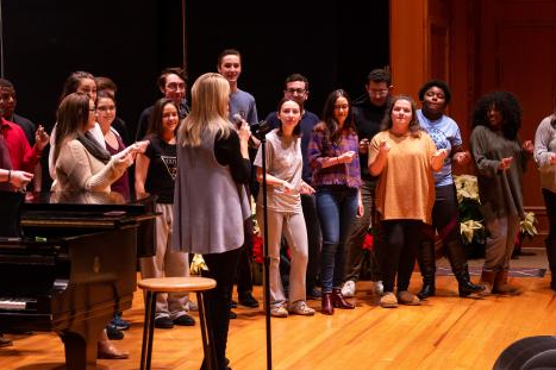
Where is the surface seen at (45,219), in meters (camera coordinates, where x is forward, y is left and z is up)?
(5.08, 1.04, -0.15)

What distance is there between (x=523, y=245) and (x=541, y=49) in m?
1.88

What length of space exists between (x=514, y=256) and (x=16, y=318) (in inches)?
262

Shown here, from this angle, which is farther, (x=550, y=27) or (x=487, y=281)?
(x=550, y=27)

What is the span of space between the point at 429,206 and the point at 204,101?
8.64 feet

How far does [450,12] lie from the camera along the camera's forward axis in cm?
1054

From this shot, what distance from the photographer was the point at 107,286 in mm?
4711

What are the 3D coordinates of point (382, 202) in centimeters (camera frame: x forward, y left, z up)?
(769, -71, -12)

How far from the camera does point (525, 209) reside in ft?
34.8

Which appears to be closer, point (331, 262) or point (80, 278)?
point (80, 278)

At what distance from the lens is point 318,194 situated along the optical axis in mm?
7575

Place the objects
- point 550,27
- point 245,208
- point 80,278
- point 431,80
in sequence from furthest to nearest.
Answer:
point 550,27 > point 431,80 > point 245,208 > point 80,278

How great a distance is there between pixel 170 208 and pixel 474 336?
2.01 metres

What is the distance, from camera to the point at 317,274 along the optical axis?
8.08 meters

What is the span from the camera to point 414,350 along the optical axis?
21.1ft

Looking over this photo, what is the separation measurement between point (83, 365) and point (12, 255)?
52 cm

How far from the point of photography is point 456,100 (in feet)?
34.7

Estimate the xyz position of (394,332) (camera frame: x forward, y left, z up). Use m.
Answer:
(6.96, -0.72, -0.91)

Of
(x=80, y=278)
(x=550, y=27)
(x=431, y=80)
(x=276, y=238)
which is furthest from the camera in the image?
(x=550, y=27)

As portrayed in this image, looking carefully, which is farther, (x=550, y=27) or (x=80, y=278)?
(x=550, y=27)

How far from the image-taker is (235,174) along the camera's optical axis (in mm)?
5559

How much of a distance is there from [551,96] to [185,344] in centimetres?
543

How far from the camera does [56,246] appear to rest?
4.34m
